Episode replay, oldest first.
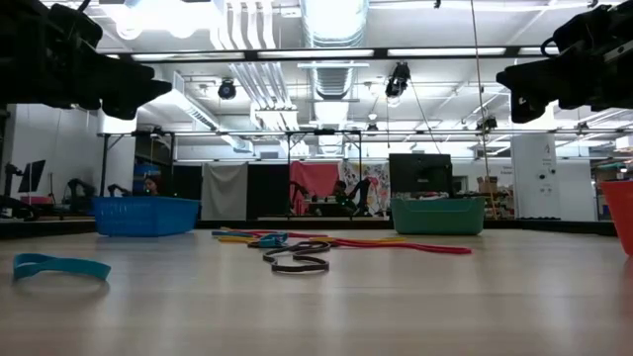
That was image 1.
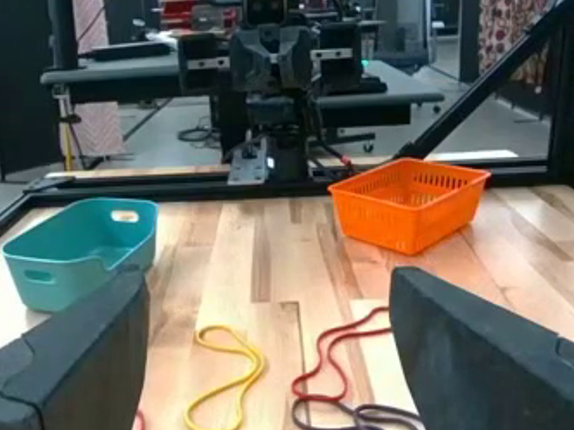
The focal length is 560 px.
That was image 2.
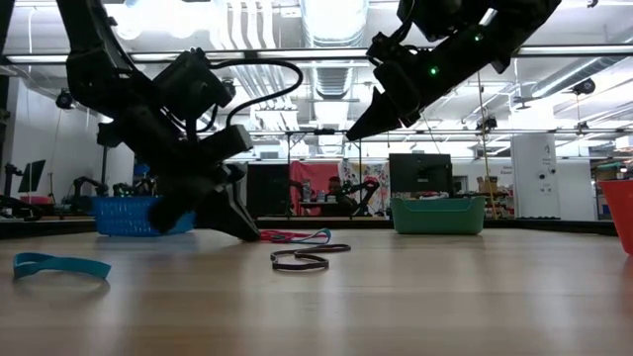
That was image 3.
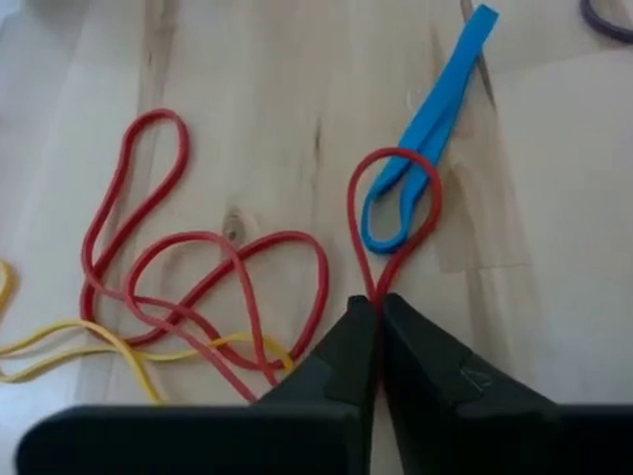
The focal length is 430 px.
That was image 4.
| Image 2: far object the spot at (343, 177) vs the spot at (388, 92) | spot at (388, 92) |
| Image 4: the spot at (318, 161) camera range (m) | 0.137 |
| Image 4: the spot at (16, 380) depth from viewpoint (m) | 0.137 |
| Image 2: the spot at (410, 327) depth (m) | 0.100 |
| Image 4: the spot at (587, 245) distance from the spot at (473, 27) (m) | 0.075 |
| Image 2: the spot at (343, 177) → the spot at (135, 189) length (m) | 0.291 |
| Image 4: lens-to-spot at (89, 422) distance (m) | 0.036 |
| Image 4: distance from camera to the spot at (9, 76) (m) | 0.210 |
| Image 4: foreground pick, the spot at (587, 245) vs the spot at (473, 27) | spot at (587, 245) |
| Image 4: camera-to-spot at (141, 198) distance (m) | 0.153 |
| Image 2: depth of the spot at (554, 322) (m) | 0.468 |
